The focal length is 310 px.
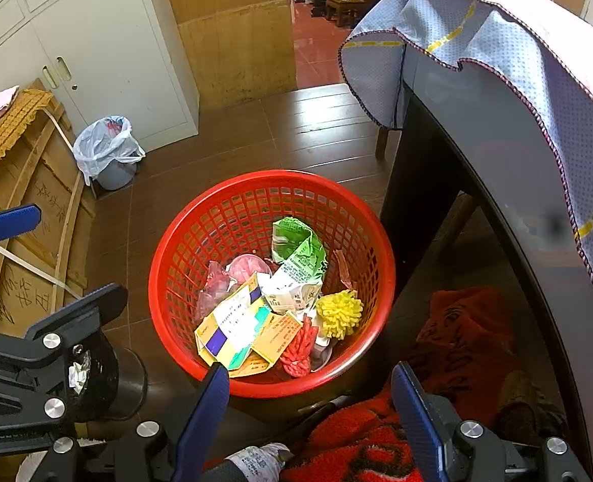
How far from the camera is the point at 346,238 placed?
0.30 metres

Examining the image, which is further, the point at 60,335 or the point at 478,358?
the point at 478,358

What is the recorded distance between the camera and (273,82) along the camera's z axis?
149.3 cm

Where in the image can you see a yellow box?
[240, 329]

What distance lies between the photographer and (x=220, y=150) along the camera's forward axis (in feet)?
3.97

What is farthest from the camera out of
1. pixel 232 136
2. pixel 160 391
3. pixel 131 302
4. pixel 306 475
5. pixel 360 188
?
pixel 232 136

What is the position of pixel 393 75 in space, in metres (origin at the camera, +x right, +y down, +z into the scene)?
(0.085, -0.155, 0.249)

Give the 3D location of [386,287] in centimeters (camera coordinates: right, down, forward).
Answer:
(7.0, 3.6, 23.6)

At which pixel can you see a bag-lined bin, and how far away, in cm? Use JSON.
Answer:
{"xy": [108, 150], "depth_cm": 94.6}

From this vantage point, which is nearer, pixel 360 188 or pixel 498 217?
pixel 498 217

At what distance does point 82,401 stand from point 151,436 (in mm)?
732

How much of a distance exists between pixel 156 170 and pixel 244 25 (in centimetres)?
78.7

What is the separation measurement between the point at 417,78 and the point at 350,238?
0.534 ft

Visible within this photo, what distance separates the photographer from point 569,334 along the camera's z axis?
0.12m

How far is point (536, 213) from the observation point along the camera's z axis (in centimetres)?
13.2

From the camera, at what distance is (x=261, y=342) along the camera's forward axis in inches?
10.56

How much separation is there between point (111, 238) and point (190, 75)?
2.712 ft

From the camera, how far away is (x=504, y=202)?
162 mm

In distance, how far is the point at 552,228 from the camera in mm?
121

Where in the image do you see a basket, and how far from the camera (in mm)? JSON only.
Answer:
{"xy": [189, 226], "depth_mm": 291}

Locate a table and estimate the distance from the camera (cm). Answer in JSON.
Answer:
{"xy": [488, 155], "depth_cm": 16.3}
